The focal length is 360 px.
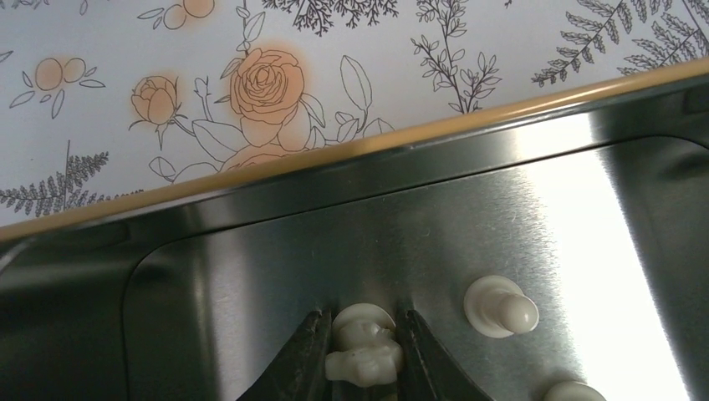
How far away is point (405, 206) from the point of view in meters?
0.105

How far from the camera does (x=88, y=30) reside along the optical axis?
0.133 metres

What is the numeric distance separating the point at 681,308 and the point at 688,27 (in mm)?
85

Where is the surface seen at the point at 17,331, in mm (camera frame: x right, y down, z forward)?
(-74, 29, 79)

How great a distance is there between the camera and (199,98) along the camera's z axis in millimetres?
124

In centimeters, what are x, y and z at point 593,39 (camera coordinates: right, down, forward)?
(7.5, -5.1, 11.3)

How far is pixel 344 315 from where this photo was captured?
0.099 m

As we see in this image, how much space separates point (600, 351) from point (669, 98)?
0.215ft

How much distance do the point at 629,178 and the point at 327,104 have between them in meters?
0.091

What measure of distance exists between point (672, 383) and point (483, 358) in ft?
0.153

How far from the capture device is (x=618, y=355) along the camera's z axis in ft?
0.307

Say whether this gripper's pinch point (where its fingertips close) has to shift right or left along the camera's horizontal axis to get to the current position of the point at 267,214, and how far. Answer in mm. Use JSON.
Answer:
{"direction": "left", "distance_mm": 27}

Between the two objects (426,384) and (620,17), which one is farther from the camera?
(620,17)

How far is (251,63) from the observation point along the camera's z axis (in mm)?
124

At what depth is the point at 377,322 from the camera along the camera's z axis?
9.7cm

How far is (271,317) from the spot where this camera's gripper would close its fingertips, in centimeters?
2.8

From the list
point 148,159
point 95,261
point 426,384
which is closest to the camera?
point 426,384

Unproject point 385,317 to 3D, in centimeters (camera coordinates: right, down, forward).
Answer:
(0.8, 3.2, 9.9)

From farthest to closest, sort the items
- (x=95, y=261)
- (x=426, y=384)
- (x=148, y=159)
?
(x=148, y=159) > (x=95, y=261) > (x=426, y=384)

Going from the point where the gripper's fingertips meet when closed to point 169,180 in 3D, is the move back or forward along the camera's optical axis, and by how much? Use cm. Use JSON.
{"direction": "forward", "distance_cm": 2.5}

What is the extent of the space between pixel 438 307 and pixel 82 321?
96 mm

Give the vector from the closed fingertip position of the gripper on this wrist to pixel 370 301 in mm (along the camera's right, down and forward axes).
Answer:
(2, -6, 7)

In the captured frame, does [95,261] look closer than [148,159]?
Yes

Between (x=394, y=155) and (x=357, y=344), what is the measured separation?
0.167 ft

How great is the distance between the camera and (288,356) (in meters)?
0.067

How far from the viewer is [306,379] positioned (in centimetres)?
6.3

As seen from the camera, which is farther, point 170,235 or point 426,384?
point 170,235
